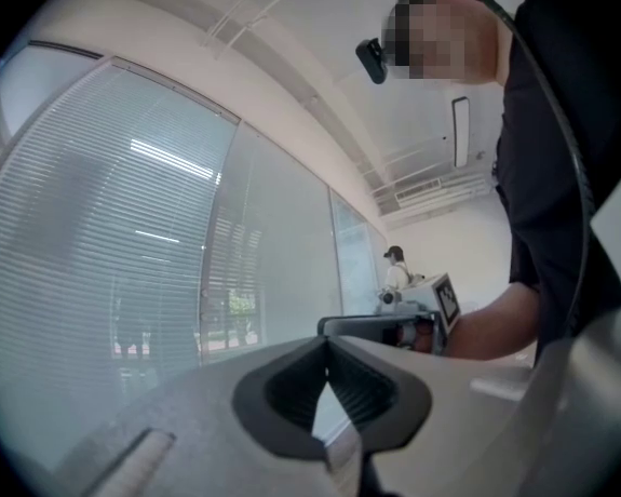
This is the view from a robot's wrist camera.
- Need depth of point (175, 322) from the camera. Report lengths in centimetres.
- Roughly 44.7 centimetres.
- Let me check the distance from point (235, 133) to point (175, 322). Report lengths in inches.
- Roughly 39.8 inches.
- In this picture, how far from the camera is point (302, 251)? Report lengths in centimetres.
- Roughly 102.2 centimetres.
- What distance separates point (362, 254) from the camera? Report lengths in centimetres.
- Roughly 171.8 centimetres.
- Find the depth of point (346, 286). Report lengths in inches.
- Roughly 51.2 inches.
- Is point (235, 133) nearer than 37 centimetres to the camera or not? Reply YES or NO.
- NO.
